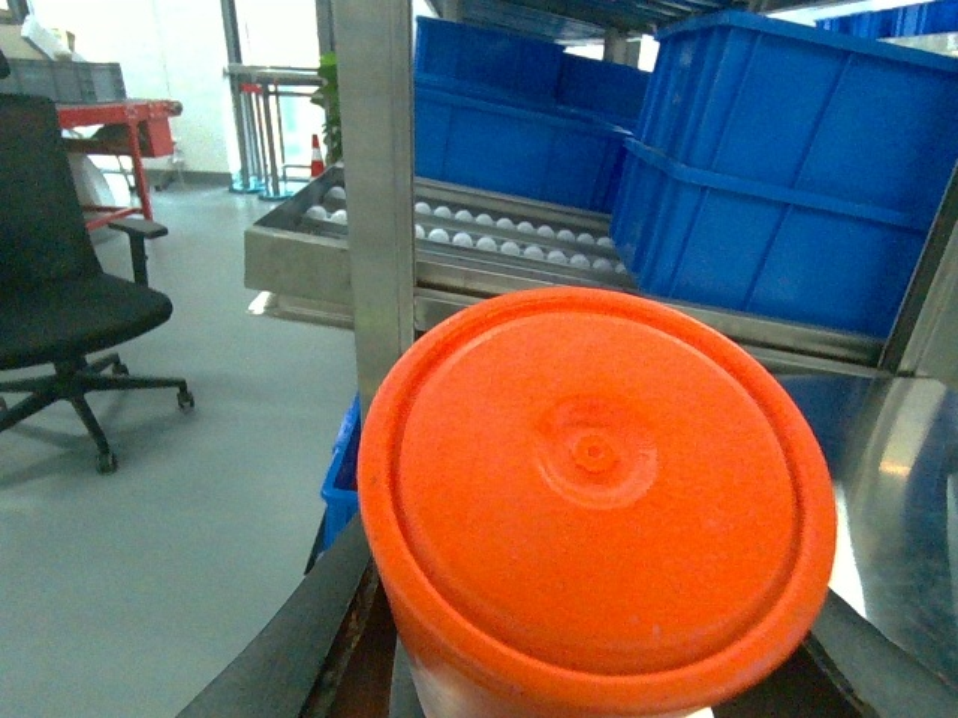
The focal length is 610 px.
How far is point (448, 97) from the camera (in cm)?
105.8
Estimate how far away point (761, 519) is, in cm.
6.3
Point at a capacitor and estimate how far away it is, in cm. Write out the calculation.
Location: (596, 494)
Edges: (359, 502), (833, 502)
Size in the image = 833 - 359 = 474 px
Physical size ~ 5.1 cm
Distance = focal length * physical size / size in the image = 610 * 5.1 / 474 = 6.6 cm
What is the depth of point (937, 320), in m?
0.669
